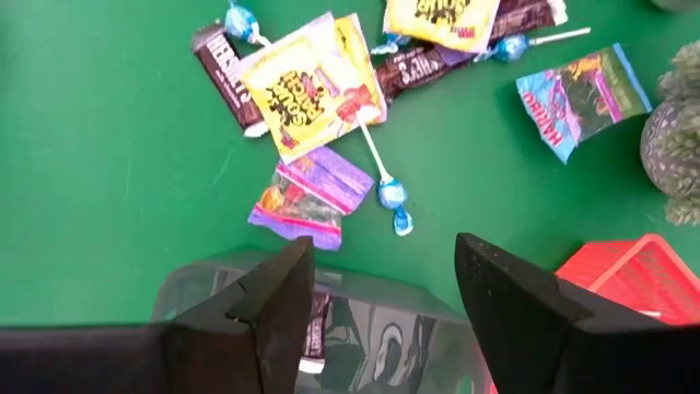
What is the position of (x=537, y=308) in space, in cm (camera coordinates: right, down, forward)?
(3.6, 2.1, 6.7)

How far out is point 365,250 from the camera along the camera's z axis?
0.921ft

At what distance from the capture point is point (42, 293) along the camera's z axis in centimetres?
27.3

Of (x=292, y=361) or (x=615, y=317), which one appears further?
(x=292, y=361)

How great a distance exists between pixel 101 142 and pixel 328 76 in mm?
180

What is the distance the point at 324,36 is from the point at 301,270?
211 millimetres

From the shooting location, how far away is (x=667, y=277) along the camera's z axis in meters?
0.245

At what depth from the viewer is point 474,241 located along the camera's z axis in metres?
0.098

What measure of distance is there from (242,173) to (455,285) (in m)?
0.189

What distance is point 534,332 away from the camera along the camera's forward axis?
2.70 inches

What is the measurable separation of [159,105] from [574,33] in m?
0.325

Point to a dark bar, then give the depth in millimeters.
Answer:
(318, 327), 270 millimeters

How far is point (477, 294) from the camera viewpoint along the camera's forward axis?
0.091 metres

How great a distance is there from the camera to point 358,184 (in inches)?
10.43

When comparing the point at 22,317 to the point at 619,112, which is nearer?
the point at 619,112

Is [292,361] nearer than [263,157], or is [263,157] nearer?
[292,361]

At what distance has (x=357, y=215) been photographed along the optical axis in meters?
0.279

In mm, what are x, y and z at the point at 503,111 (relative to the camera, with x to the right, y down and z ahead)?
(122, -66, 279)
